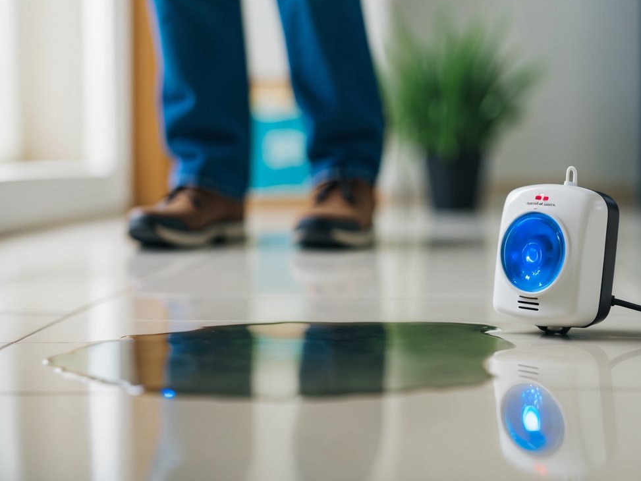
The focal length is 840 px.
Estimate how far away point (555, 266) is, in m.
0.706
